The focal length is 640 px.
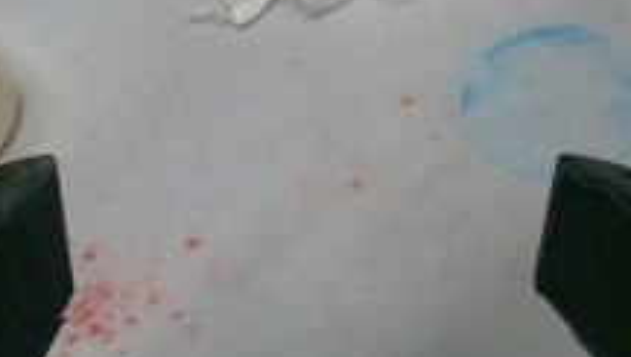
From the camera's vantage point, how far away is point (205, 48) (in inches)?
8.43

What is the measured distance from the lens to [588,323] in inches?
3.66

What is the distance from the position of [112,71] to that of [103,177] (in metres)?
0.05

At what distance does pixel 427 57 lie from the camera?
18.2cm

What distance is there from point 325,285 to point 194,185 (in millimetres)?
53

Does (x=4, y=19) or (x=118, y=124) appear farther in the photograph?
(x=4, y=19)

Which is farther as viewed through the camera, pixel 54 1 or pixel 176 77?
pixel 54 1

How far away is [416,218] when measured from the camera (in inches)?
5.98

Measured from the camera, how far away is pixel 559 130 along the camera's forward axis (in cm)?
15.6

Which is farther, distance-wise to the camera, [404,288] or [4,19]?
[4,19]

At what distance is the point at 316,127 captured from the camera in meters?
0.18

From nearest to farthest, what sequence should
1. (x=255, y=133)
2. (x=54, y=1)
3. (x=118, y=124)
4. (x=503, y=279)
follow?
1. (x=503, y=279)
2. (x=255, y=133)
3. (x=118, y=124)
4. (x=54, y=1)

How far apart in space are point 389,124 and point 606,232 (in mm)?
87

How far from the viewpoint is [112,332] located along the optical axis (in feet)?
0.51

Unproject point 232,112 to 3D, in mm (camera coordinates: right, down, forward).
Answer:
(-25, -19, 192)

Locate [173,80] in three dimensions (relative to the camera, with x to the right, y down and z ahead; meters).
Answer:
(-0.047, -0.032, 0.210)

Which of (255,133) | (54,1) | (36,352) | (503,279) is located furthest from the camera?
(54,1)

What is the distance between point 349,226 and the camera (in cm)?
15.6

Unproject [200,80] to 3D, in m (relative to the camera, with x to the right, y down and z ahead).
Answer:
(-0.037, -0.031, 0.205)

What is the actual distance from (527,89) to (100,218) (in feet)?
0.40

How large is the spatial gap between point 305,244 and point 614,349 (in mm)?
81

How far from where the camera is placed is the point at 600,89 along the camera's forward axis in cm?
16.0

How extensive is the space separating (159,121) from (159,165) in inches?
0.72
